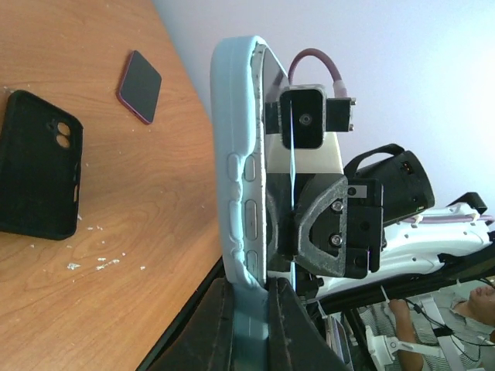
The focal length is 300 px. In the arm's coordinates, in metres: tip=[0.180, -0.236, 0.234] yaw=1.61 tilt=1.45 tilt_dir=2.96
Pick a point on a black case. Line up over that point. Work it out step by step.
Black case: pixel (39, 174)
Spot straight below the gripper: left of the image
Gap right in the image ≈ -0.031 m (measured in the arm's xy plane; from this camera angle, the point appears right of the landing spot)
Gap up in the image ≈ 0.181 m
Image right, in the arm's axes = (cos(yaw), sin(yaw)) = (cos(1.61), sin(1.61)) = (-0.039, 0.999)
Image up, in the arm's axes = (-sin(yaw), cos(yaw)) = (-0.999, -0.039)
Move = gap right · image right + gap up · image up = -0.031 · (-0.039, 0.999) + 0.181 · (-0.999, -0.039) = (-0.180, -0.038) m
New position = tip + move = (0.180, -0.236) + (-0.180, -0.038) = (0.000, -0.274) m
Distance to move = √((-0.180)² + (-0.038)²) = 0.184 m
Lined up to begin with (within 0.02 m)? 0.184 ≥ 0.02, so no
